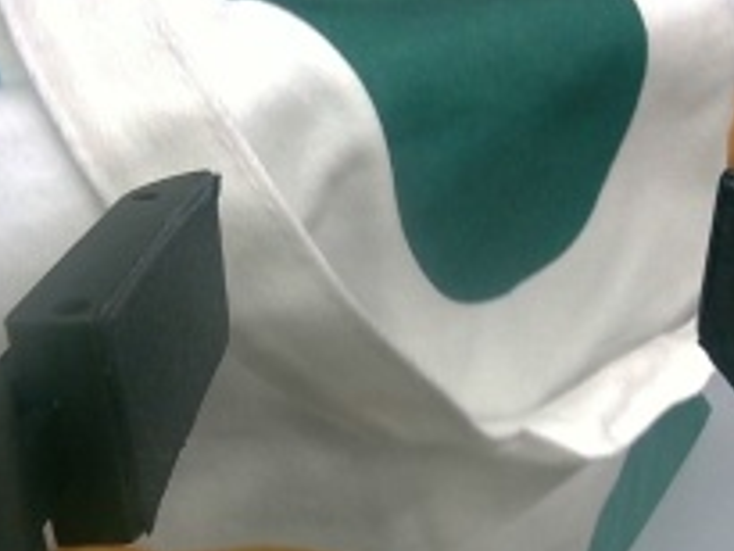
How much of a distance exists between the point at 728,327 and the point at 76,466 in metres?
0.080

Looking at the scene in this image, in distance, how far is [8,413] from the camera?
0.224ft

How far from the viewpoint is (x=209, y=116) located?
0.130 metres

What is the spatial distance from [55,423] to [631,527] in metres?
0.321

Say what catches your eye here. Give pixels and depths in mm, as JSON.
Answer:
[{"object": "bag", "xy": [499, 87], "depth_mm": 169}]

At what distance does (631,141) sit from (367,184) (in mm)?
95

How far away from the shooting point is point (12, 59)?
5.46 inches

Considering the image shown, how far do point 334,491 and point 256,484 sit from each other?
1.8 cm

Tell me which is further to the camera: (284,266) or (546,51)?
(546,51)

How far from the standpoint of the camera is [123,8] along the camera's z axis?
0.138 metres

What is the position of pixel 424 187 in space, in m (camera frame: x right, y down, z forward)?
(0.012, -0.019, 0.162)

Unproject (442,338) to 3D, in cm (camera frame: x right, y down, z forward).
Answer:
(1.8, 1.4, 17.9)

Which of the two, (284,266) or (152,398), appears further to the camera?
(284,266)

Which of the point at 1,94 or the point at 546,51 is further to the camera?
the point at 546,51

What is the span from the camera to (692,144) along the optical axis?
229 mm

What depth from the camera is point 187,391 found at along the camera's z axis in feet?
0.305

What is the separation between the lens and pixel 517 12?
0.178 m

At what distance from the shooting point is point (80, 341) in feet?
0.236
